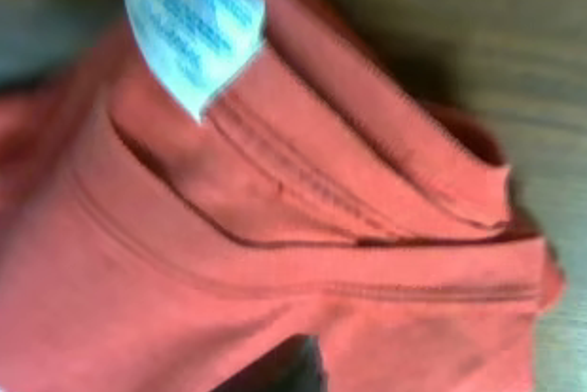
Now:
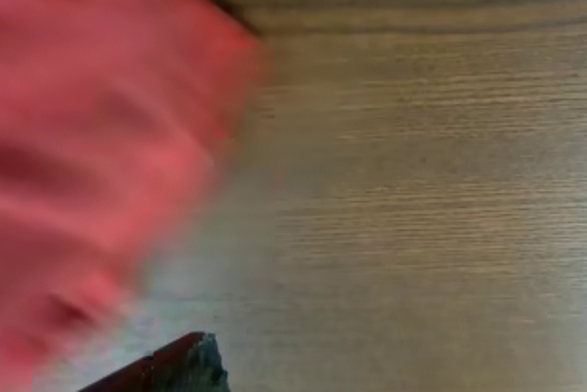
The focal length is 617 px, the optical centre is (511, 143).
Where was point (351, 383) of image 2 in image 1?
out of view
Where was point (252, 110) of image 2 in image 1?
hidden
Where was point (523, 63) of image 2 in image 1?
out of view
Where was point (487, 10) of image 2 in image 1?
out of view
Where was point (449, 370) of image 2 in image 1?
out of view
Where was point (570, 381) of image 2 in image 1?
out of view
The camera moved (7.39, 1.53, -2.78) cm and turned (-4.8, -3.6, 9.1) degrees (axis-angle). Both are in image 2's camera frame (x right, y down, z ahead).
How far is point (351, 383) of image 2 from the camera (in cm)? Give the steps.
In image 1: out of view, so can't triangulate
Depth by eye ~ 29.2 cm
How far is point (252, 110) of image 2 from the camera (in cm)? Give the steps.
In image 1: hidden, so can't triangulate
Depth by eye ~ 24.0 cm
